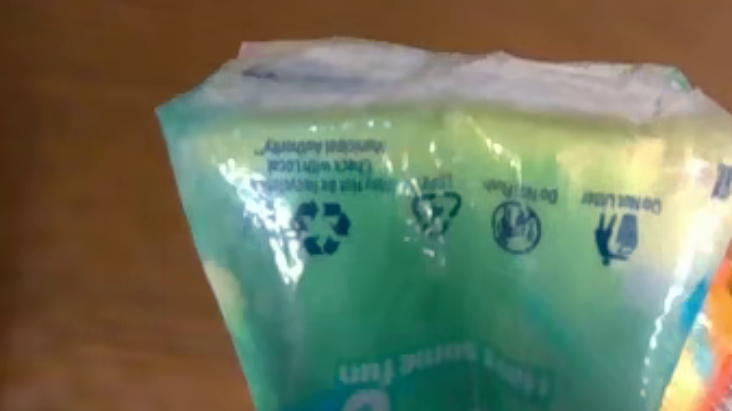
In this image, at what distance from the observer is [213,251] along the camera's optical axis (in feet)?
0.225

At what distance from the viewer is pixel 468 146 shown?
2.44 inches

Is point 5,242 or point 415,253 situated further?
point 5,242

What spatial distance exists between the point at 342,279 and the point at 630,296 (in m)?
0.026

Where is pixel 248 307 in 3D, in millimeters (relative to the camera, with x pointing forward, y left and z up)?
(69, 11, -9)

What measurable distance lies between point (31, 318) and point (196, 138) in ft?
1.330

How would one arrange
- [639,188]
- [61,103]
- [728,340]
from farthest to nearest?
[61,103] → [728,340] → [639,188]

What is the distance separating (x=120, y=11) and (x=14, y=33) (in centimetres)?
6.0

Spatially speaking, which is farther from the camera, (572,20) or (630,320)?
(572,20)

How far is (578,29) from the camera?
1.406ft

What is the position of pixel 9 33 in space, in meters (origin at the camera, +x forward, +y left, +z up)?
(0.427, 0.203, 0.100)

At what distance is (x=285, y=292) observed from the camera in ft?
0.220

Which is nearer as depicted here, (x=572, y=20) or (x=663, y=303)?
(x=663, y=303)

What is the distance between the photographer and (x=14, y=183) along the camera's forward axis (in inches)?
16.84

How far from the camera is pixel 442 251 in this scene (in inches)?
2.50

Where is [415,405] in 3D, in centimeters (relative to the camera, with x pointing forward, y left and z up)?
(6.5, -0.5, -1.8)

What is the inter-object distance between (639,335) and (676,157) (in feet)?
0.054

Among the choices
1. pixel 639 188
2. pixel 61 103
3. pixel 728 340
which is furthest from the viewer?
pixel 61 103

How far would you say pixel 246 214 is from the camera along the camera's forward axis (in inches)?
2.62

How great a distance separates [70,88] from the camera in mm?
427

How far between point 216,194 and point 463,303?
0.025 metres

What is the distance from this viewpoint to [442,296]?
0.210ft
